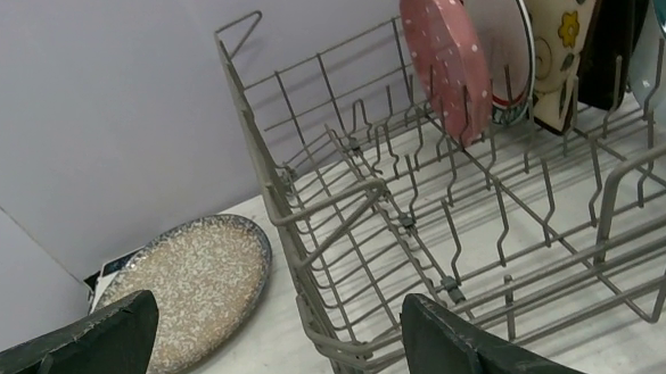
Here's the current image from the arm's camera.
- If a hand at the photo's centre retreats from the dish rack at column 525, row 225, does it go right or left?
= left
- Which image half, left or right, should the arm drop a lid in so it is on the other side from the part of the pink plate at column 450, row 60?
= left
